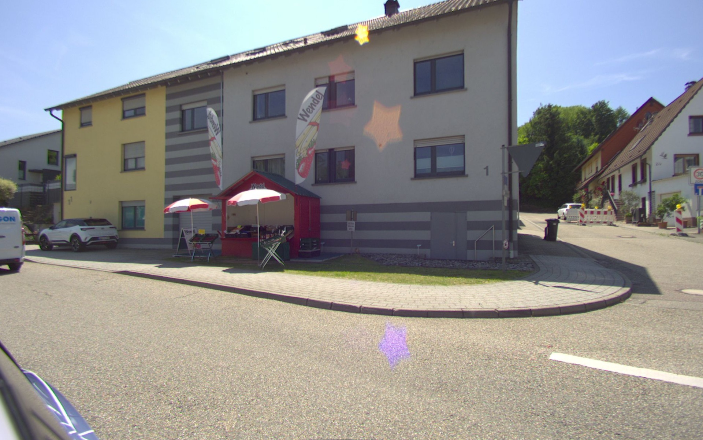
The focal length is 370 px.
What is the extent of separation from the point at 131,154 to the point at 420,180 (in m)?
15.1

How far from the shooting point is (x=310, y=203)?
12915 mm

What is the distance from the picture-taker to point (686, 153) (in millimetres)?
23885

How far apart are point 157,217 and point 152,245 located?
1.35m

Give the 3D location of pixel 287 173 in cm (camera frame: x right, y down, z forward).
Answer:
(-232, -175, 1460)

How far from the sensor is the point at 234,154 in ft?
51.7

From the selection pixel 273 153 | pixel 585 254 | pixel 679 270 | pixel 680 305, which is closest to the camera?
pixel 680 305

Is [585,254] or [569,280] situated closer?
[569,280]

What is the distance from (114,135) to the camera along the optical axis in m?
19.1

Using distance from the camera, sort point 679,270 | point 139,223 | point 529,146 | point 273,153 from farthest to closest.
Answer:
1. point 139,223
2. point 273,153
3. point 679,270
4. point 529,146

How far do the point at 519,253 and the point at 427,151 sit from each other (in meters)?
5.86

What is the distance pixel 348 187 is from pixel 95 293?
8298 mm

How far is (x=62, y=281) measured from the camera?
31.4 feet

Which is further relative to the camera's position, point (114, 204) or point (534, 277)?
point (114, 204)

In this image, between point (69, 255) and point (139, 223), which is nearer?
point (69, 255)

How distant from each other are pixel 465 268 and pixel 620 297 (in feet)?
11.8

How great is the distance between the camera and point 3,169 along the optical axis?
32.6m

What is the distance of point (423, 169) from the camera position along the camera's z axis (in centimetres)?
1261

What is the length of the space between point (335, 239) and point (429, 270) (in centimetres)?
515

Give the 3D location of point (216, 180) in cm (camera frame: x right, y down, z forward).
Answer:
(-495, -139, 1392)

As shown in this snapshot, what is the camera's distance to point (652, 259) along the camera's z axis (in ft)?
36.4

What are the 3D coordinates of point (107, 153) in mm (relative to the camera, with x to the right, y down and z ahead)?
(-12651, -3382, 19336)

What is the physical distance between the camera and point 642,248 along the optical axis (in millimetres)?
13660
